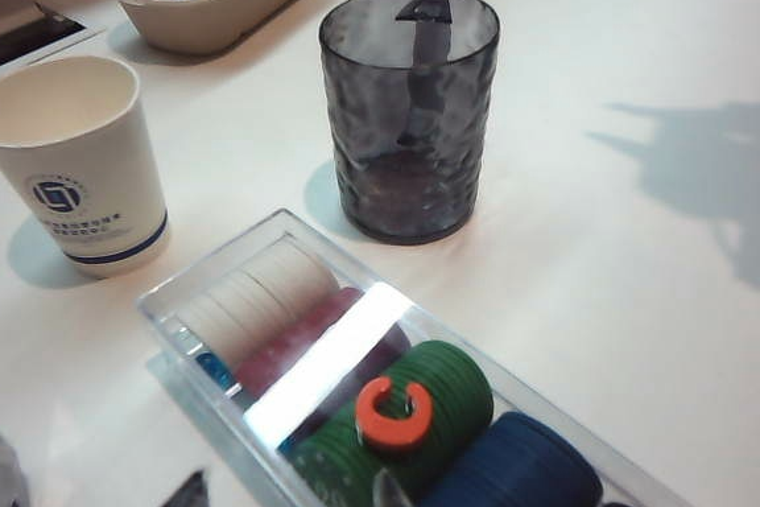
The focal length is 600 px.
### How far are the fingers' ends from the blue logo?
Roughly 20.4 centimeters.

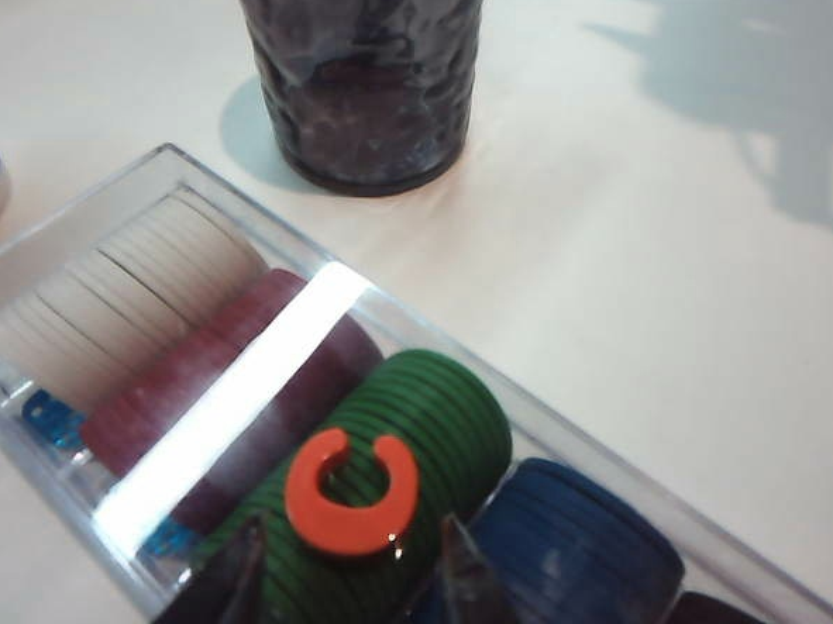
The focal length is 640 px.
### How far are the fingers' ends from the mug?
Roughly 13.2 centimeters.

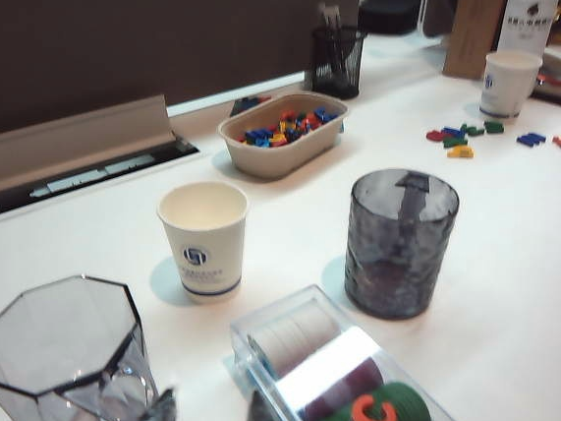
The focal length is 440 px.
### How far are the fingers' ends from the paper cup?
Roughly 23.7 centimeters.

